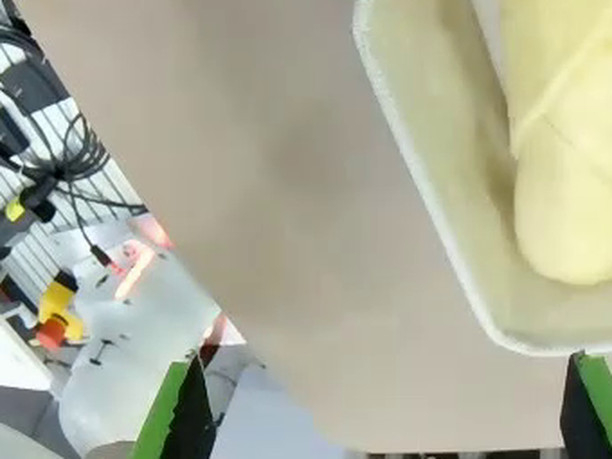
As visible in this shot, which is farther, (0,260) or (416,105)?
(0,260)

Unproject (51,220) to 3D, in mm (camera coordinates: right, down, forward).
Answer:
(-316, -8, 770)

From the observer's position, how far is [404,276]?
493mm

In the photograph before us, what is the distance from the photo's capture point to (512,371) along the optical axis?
1.732 ft

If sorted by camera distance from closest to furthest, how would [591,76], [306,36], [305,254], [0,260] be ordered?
[591,76] < [306,36] < [305,254] < [0,260]

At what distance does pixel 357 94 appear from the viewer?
405mm

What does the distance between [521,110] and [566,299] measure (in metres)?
0.123

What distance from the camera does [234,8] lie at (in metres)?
0.390

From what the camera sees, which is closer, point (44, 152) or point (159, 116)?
point (159, 116)

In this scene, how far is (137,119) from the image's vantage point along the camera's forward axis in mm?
471

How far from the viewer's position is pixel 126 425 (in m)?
0.701

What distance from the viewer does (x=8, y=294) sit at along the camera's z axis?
0.937m

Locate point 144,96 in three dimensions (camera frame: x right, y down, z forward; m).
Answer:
(-0.117, -0.094, 0.455)

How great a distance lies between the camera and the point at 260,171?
1.537 ft

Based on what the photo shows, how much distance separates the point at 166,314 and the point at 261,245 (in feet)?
1.042

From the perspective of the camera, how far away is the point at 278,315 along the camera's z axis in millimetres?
565

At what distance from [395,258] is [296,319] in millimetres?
123

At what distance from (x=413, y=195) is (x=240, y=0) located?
0.173 metres

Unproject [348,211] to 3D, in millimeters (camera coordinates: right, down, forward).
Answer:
(30, -13, 467)

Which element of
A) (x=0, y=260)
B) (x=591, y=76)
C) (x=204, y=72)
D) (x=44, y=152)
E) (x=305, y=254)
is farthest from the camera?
(x=0, y=260)

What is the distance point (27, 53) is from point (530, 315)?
1.812 feet

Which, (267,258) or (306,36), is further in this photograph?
(267,258)

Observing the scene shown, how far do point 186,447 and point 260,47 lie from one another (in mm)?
318
